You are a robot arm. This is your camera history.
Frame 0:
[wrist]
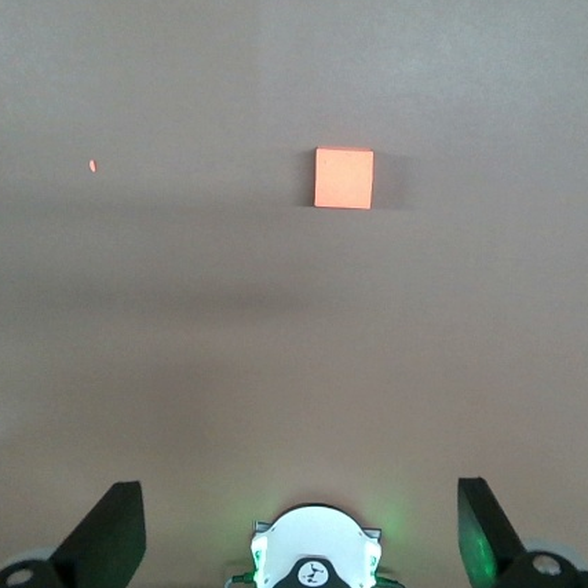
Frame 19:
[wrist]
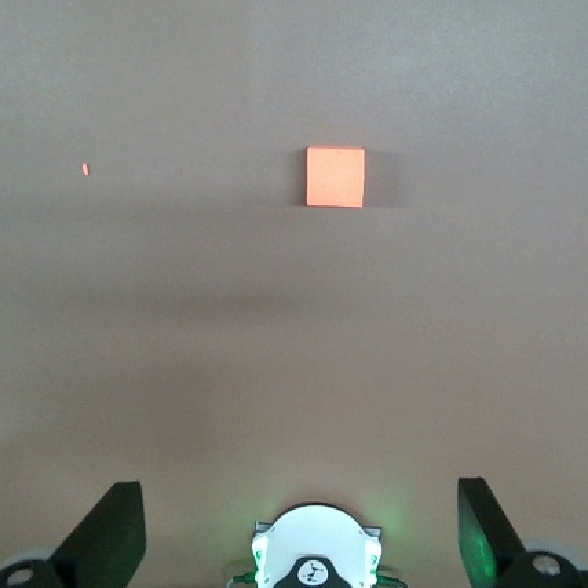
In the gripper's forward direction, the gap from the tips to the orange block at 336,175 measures 16.8 inches.
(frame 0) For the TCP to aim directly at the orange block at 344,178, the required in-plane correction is 0.9 inches to the right and 5.3 inches up.
